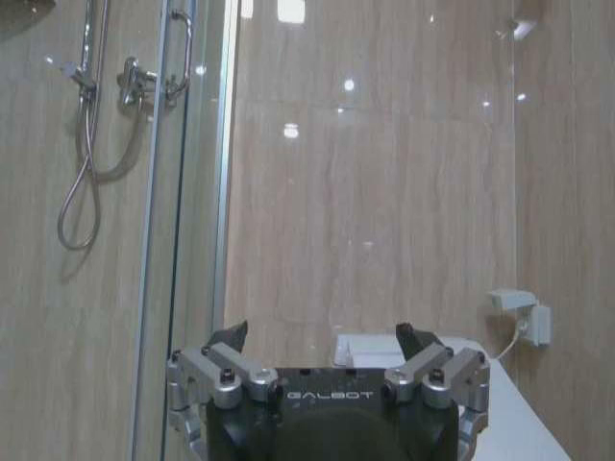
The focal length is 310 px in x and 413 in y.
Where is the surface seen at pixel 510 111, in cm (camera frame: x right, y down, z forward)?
(69.6, -32.4, 104.7)

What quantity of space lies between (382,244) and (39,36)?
46.85 inches

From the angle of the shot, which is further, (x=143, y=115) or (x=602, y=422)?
(x=143, y=115)

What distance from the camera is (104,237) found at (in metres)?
0.922

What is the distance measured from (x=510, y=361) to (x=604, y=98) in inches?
23.55

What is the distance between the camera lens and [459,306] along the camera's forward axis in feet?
3.088

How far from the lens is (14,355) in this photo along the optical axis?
2.739 feet

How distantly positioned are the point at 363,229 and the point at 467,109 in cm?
49.1

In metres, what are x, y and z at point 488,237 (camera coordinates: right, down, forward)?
(0.576, 0.001, 0.979)

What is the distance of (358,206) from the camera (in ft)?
3.169

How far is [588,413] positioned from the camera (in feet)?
2.575

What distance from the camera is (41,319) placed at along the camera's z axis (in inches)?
33.64

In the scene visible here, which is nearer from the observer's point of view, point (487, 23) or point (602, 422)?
point (602, 422)

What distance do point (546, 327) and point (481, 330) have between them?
0.177 metres

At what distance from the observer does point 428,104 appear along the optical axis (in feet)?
3.396

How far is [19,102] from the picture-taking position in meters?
0.943

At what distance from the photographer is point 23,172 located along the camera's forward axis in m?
0.913

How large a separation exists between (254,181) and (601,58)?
0.972 metres

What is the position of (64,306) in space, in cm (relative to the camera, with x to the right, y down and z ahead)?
(-68.6, 14.7, 86.6)

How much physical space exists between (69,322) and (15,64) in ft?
2.087
